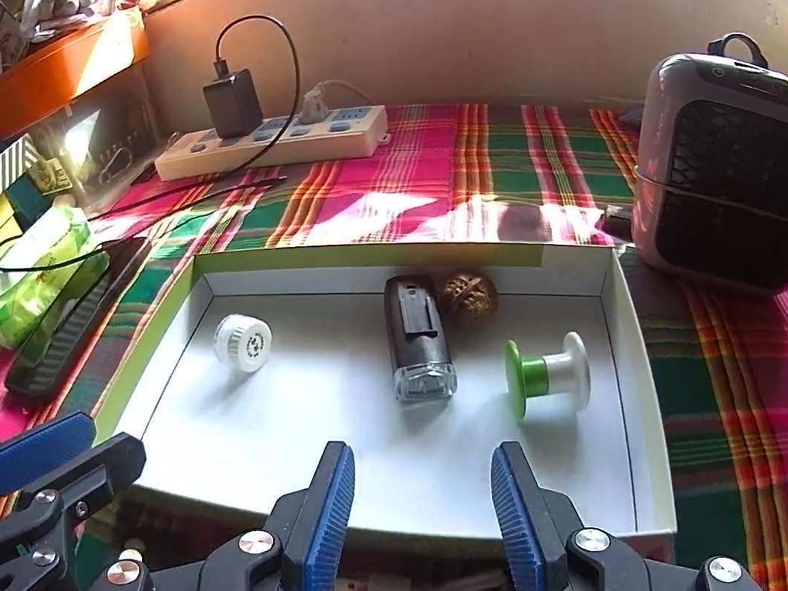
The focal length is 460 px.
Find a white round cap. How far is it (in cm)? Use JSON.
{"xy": [243, 339], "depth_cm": 21.2}
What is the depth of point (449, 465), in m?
0.184
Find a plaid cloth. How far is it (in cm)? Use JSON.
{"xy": [764, 470], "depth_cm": 15.8}
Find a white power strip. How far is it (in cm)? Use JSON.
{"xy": [349, 132], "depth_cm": 37.1}
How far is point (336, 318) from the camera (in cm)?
24.6
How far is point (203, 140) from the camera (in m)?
0.425
